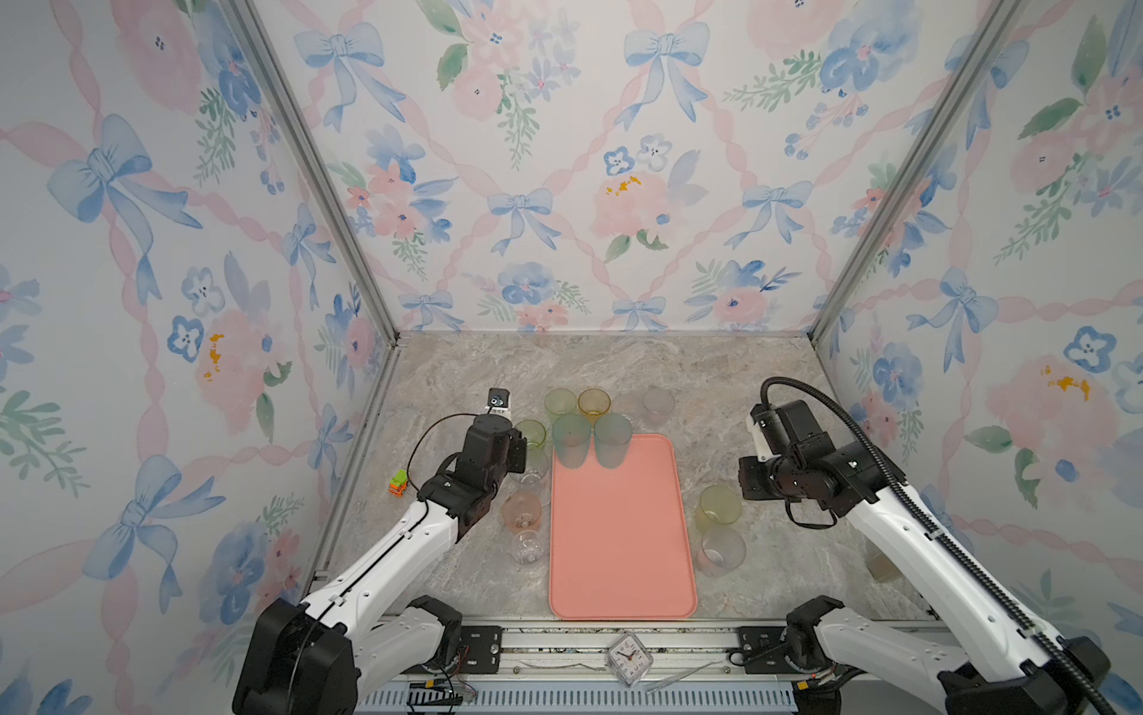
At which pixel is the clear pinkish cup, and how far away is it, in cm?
(721, 551), 86.1 cm
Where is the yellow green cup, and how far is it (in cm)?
(712, 510), 91.1 cm
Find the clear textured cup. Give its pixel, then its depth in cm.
(660, 401), 100.9 cm
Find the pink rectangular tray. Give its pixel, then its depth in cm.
(620, 550), 85.8 cm
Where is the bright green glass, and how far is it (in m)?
(534, 429), 0.965 m
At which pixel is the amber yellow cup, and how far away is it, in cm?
(595, 398), 102.7 cm
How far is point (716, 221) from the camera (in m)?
1.032
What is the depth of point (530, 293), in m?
1.185
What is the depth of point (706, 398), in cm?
111.4
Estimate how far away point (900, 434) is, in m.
0.962
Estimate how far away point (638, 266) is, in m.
1.118
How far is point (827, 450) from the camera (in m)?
0.572
